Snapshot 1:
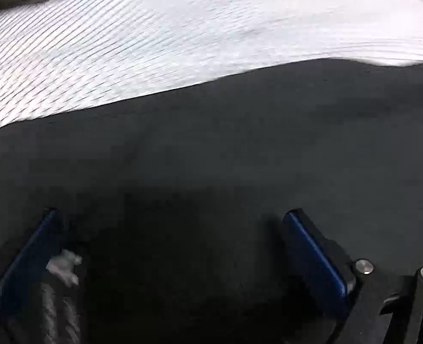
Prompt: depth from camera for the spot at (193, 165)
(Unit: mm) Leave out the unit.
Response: 140

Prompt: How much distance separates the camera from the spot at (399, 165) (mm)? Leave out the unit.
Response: 153

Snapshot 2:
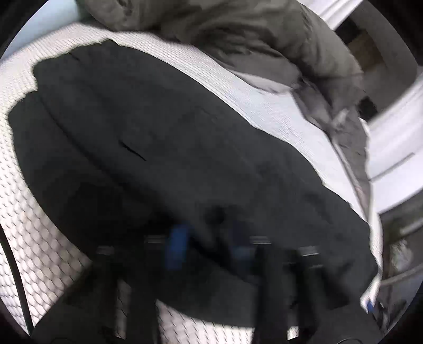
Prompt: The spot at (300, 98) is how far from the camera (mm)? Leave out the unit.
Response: 404

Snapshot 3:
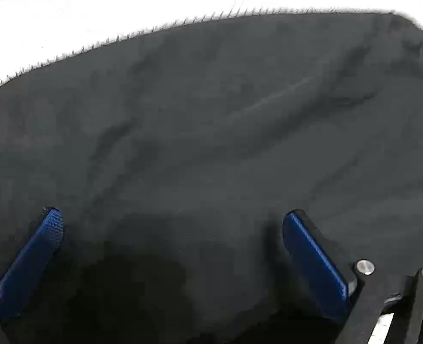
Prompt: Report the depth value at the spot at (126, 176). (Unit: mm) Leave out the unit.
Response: 132

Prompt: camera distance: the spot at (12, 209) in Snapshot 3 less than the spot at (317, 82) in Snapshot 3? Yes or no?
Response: yes

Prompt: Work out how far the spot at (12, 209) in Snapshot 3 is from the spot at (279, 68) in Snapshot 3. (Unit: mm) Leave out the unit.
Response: 206

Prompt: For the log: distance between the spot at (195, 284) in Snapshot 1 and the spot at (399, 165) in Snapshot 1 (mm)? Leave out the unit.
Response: 157

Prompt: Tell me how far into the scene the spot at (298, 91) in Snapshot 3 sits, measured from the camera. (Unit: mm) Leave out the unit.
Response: 175

